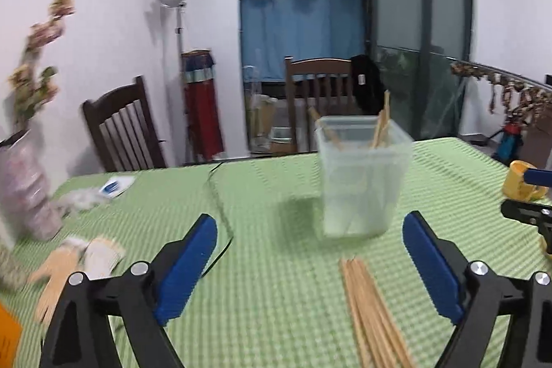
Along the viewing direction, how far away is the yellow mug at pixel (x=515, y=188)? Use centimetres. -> 47.7 cm
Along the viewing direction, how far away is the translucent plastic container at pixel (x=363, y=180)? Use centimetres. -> 38.9 cm
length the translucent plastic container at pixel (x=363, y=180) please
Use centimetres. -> 22.6 cm
